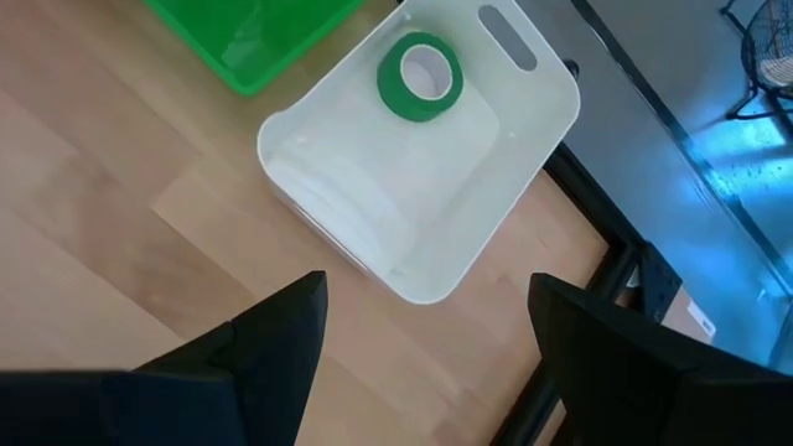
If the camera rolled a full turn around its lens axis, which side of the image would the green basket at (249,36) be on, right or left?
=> Left
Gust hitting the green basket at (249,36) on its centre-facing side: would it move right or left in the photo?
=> Left
